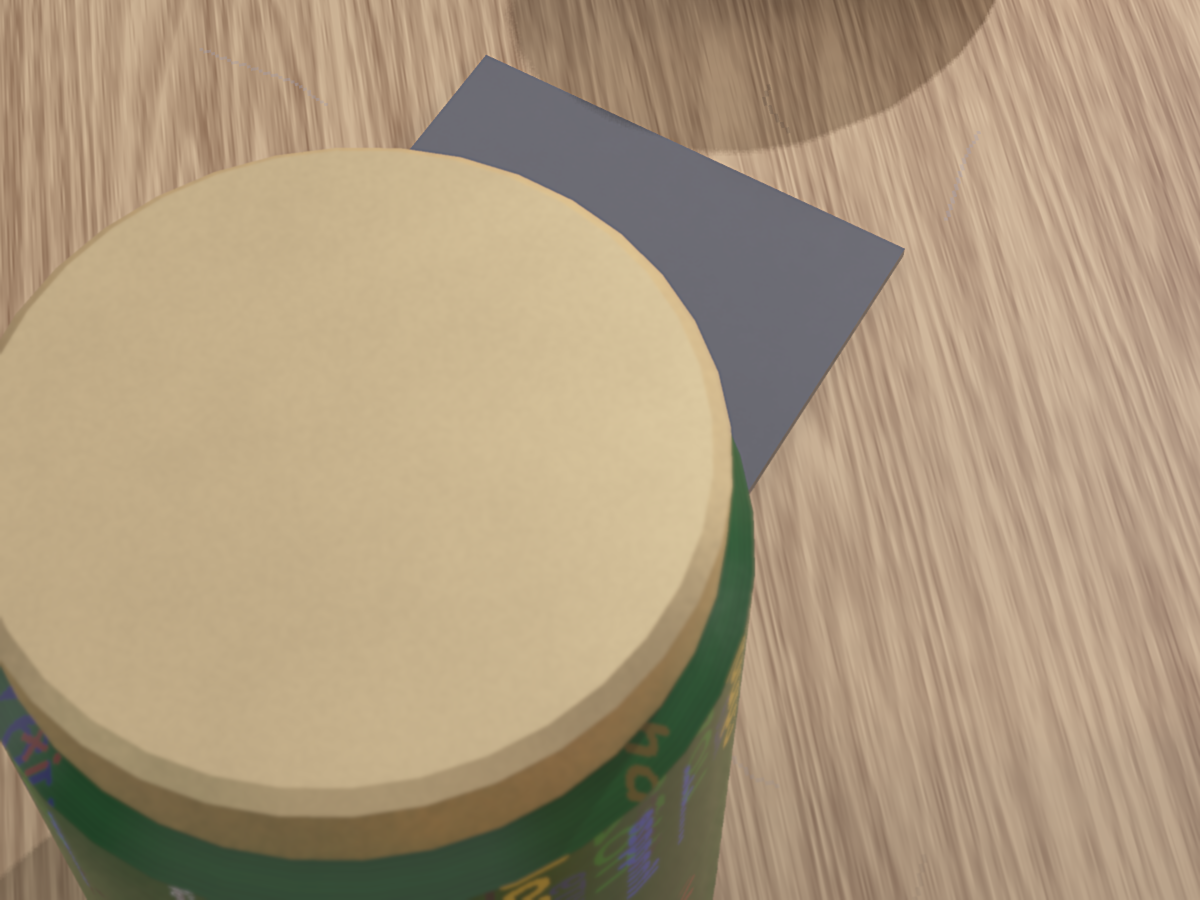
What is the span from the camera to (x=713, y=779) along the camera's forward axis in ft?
0.852

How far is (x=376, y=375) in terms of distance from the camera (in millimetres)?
235

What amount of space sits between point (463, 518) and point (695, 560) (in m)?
0.023

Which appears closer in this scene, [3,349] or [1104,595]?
[3,349]

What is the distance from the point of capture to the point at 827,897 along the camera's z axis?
33.3 cm

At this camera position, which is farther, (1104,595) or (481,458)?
(1104,595)

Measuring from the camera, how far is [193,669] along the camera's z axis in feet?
0.716

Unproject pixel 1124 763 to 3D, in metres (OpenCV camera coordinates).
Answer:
(0.079, 0.047, 0.344)

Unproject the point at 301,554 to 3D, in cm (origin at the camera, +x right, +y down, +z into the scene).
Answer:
(-2.9, 1.0, 22.5)

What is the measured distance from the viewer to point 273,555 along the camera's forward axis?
0.737 feet

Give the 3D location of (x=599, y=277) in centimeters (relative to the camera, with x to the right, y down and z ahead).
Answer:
(0.0, -1.8, 24.2)

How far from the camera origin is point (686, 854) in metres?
0.266

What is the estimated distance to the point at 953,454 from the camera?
37.1cm

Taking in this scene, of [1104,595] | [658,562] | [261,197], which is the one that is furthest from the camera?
[1104,595]

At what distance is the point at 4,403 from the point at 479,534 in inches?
2.01

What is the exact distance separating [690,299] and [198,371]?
16.0 cm

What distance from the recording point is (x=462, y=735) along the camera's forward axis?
0.215 metres

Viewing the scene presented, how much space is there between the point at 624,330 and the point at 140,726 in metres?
0.064

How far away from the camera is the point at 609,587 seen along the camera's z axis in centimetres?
22.3

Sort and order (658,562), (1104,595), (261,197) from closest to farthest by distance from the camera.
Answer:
(658,562) < (261,197) < (1104,595)

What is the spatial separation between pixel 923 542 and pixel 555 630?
0.153 m

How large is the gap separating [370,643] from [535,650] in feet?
0.052

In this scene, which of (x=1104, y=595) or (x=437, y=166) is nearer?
(x=437, y=166)
